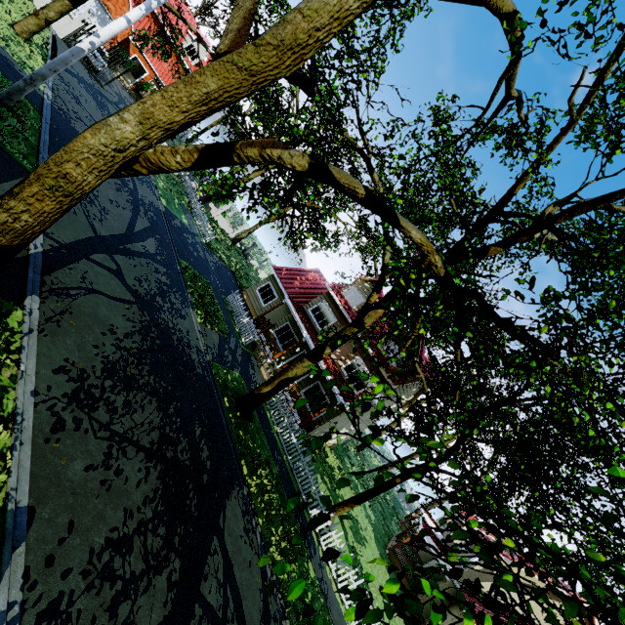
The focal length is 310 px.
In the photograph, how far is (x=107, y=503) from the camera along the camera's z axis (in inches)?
225

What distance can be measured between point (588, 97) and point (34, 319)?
15367mm

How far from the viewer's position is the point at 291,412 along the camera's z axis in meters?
17.6

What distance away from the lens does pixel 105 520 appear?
5523mm

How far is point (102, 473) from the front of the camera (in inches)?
234

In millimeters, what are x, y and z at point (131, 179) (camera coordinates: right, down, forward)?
(-9791, -7205, 16891)

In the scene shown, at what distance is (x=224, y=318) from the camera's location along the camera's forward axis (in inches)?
682

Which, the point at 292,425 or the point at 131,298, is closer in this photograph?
the point at 131,298

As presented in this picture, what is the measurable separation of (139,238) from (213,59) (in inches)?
452

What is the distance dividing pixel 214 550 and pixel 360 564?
11924mm

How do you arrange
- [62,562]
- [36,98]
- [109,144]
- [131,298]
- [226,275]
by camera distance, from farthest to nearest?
[226,275], [36,98], [131,298], [62,562], [109,144]

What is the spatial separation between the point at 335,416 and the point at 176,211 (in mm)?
17277

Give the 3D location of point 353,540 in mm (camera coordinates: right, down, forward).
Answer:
(2191, 12325, 16891)

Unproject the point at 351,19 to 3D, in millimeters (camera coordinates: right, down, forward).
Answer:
(475, -3615, 3850)

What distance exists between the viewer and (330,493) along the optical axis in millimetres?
17828

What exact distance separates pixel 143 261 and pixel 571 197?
17.7 m

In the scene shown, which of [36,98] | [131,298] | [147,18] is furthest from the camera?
[147,18]

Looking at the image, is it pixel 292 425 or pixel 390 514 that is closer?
pixel 292 425

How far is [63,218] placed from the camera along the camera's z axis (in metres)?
9.34

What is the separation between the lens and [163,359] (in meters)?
10.0

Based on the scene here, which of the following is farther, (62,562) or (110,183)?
(110,183)

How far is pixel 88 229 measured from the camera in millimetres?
10234

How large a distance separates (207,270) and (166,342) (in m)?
10.5
